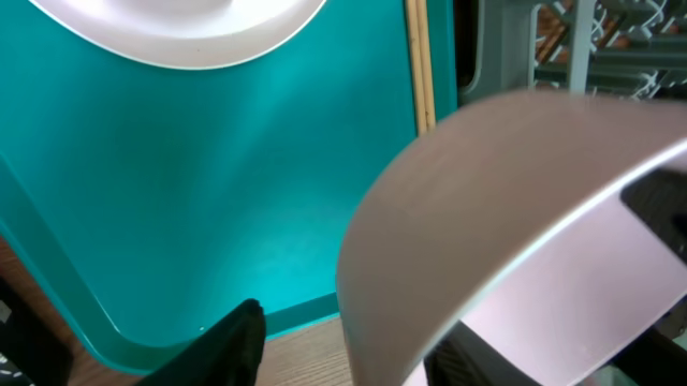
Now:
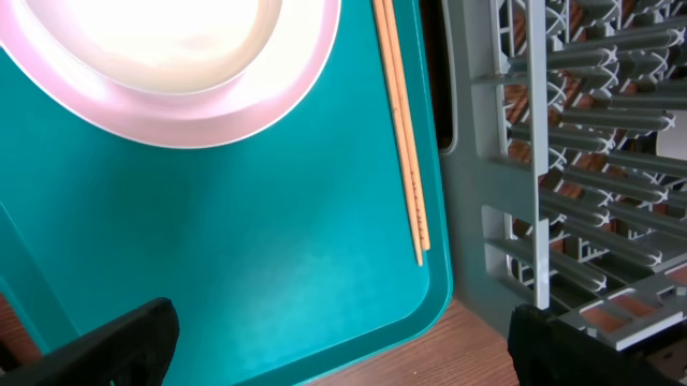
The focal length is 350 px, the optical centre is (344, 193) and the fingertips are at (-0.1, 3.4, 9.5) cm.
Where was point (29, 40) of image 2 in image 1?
out of view
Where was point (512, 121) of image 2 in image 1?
[539, 60]
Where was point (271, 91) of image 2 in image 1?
[275, 11]
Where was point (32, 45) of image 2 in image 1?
out of view
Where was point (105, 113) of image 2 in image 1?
[98, 26]
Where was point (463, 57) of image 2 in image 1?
out of view
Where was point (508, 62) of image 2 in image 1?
out of view
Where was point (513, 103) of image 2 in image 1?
[543, 38]
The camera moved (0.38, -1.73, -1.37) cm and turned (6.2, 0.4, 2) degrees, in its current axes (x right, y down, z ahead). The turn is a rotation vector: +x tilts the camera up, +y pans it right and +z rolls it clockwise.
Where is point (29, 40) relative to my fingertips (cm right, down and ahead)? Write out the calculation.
In image 1: out of view, so can't triangulate
Depth ≈ 18.7 cm
Right of the camera ≈ -17.0 cm
Down from the camera ≈ -8.3 cm
From the fingertips = (right, down, depth) − fingertips = (-17.0, -8.3, 18.7) − (-0.1, 3.4, 9.5) = (-16.9, -11.7, 9.2) cm
Is that point where the fingertips would close? no
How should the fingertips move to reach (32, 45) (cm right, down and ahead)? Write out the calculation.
In image 1: out of view, so can't triangulate
Depth ≈ 18.8 cm
Right of the camera ≈ -17.0 cm
Down from the camera ≈ -8.1 cm
From the fingertips = (right, down, depth) − fingertips = (-17.0, -8.1, 18.8) − (-0.1, 3.4, 9.5) = (-16.9, -11.5, 9.3) cm
Is that point where the fingertips would close? no
